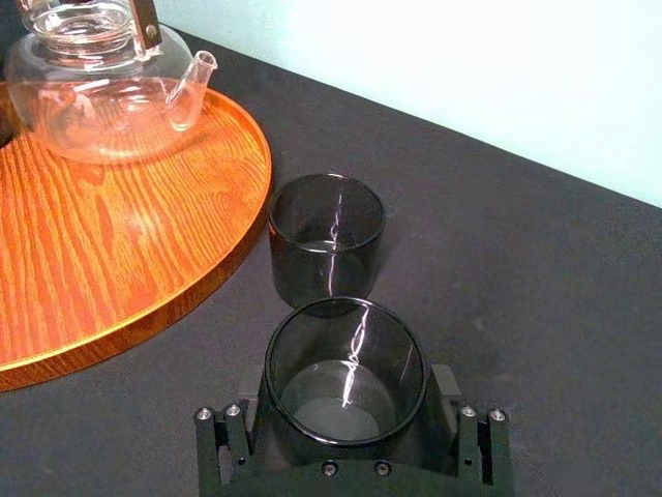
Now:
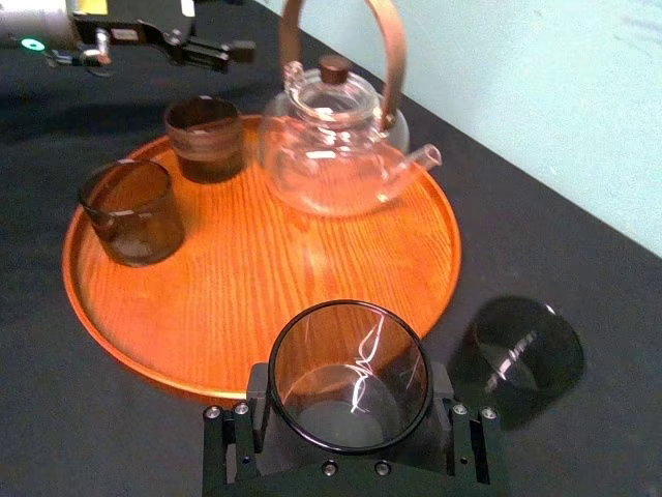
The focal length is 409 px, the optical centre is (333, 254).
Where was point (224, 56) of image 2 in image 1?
out of view
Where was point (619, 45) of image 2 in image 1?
out of view
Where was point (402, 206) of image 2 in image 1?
[211, 138]
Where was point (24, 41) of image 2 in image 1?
out of view
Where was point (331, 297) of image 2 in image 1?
[135, 240]
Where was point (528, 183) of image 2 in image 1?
[339, 96]
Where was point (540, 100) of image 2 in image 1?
[328, 10]
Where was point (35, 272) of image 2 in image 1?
out of view
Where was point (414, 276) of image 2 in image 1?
[228, 199]
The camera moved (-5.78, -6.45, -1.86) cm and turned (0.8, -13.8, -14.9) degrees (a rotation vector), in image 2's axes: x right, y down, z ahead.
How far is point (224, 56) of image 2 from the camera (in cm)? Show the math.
Match in image 1: out of view, so can't triangulate
Depth ≈ 36.1 cm
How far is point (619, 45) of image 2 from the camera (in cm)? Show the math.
Match in image 1: out of view, so can't triangulate
Depth ≈ 34.1 cm
